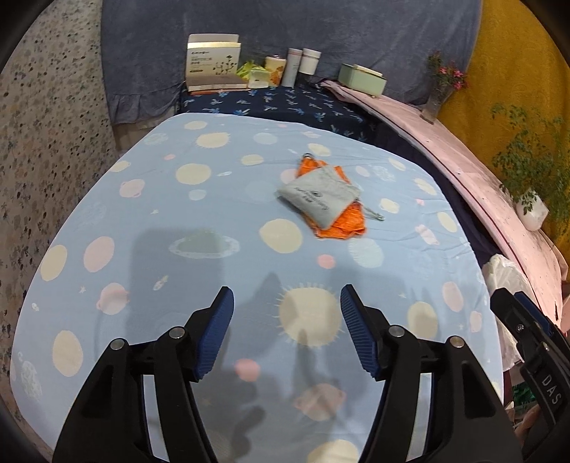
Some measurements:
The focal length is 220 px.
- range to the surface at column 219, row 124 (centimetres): 40
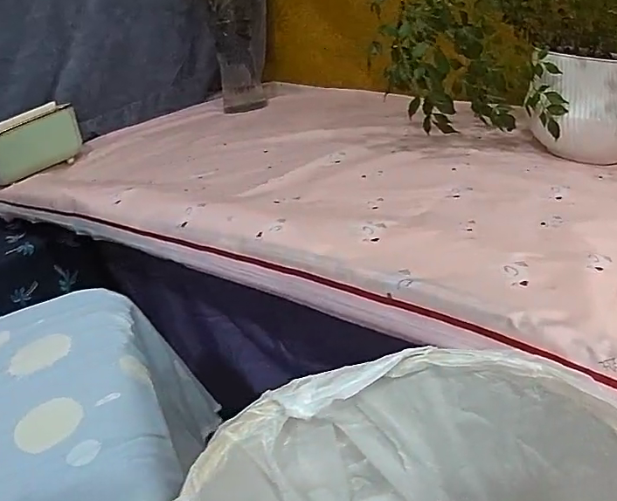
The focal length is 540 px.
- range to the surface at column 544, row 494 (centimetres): 30
